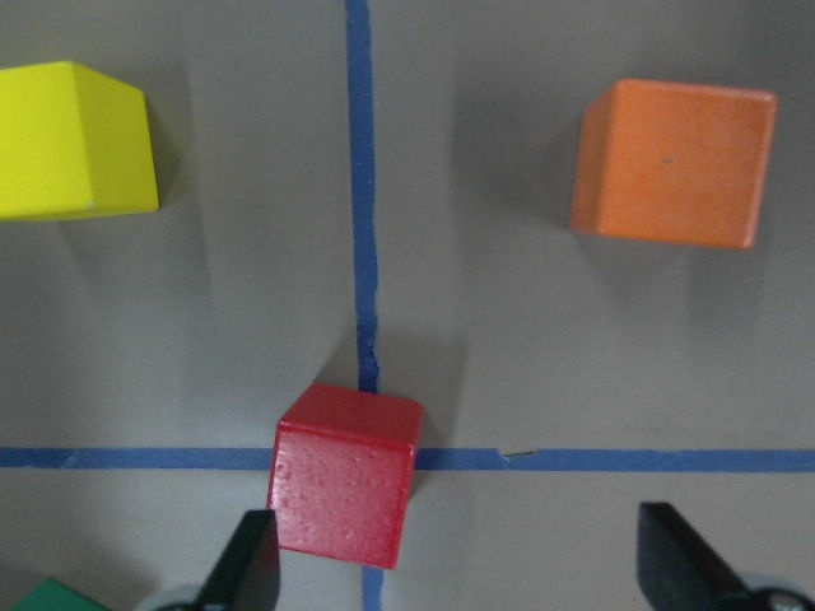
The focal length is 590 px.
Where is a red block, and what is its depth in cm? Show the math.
Position in the image: (347, 442)
Edges: (326, 556), (356, 391)
Apparent span = sqrt((356 - 326)^2 + (556 - 391)^2) = 168 px
Actual span ≈ 6.4 cm
Distance from the camera = focal length * actual span / apparent span = 590 * 6.4 / 168 = 22.5 cm
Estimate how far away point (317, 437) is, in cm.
20.8
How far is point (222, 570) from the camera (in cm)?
11.7
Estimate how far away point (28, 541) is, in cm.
27.7
